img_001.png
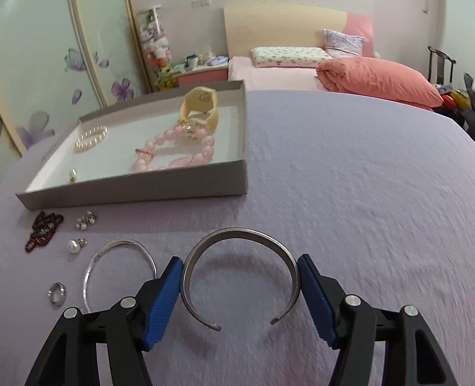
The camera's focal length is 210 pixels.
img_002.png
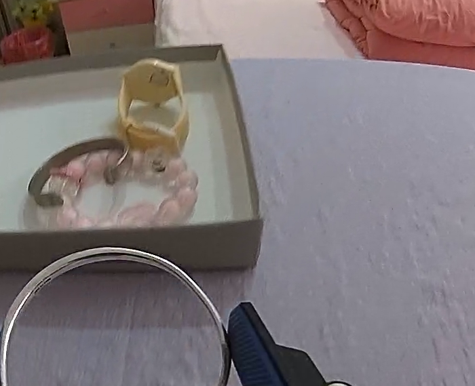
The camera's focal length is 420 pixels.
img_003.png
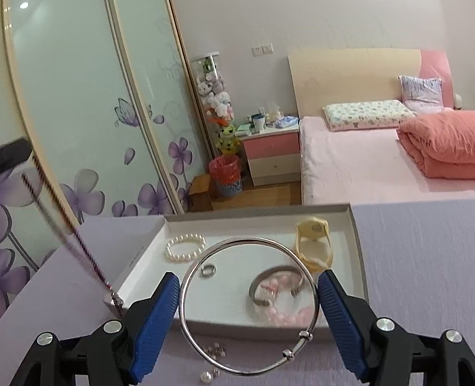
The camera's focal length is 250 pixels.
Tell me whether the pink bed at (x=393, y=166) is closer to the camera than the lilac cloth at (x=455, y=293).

no

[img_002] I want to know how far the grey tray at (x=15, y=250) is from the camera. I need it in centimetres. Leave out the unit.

18.7

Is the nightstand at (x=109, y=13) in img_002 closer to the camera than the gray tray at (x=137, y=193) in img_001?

no

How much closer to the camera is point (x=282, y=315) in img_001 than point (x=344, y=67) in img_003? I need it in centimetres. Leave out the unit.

166.6

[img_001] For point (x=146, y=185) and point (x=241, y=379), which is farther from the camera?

point (x=146, y=185)

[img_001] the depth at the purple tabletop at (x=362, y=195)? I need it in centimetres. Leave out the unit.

16.3

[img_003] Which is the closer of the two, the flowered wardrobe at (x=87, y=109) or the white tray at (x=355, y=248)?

white tray

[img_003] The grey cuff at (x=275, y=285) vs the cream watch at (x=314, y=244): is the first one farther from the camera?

no

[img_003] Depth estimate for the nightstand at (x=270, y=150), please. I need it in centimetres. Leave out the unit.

198.0

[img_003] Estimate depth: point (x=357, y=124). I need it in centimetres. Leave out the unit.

155.9

